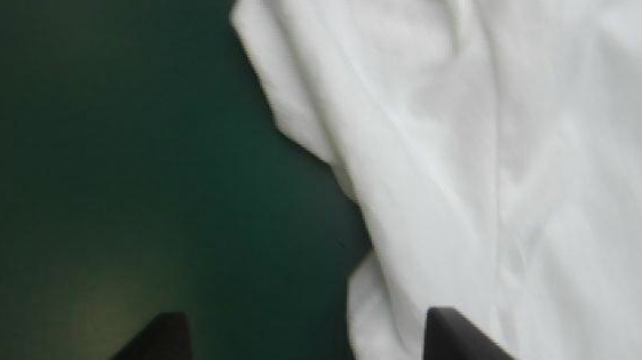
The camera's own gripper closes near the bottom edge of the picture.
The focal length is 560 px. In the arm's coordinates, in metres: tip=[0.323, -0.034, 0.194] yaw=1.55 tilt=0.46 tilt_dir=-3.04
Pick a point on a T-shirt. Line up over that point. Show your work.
T-shirt: at (483, 98)
Spot straight below the gripper: (324, 301)
Error right in the image ~ 0.067 m
Error up in the image ~ 0.080 m
Image right, in the arm's axes = (cos(yaw), sin(yaw)) = (cos(1.55), sin(1.55)) = (0.021, 1.000)
Image up, in the arm's axes = (-sin(yaw), cos(yaw)) = (-1.000, 0.021)
Move = error right * image right + error up * image up = 0.067 * (0.021, 1.000) + 0.080 * (-1.000, 0.021) = (-0.079, 0.069) m
New position = tip + move = (0.323, -0.034) + (-0.079, 0.069) = (0.244, 0.035) m
Distance to move = sqrt((-0.079)**2 + 0.069**2) = 0.105 m
Lined up already (within 0.02 m)? 0.105 >= 0.02, so no
